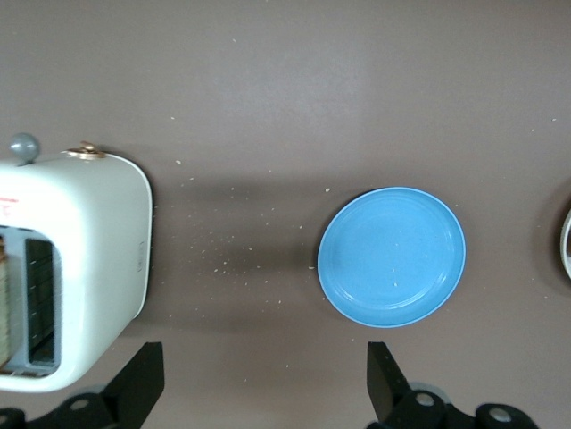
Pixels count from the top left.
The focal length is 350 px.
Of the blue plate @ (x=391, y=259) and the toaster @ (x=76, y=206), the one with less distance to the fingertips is the toaster.
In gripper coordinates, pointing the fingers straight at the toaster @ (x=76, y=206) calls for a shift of 17.5 cm to the left and 6.1 cm up.
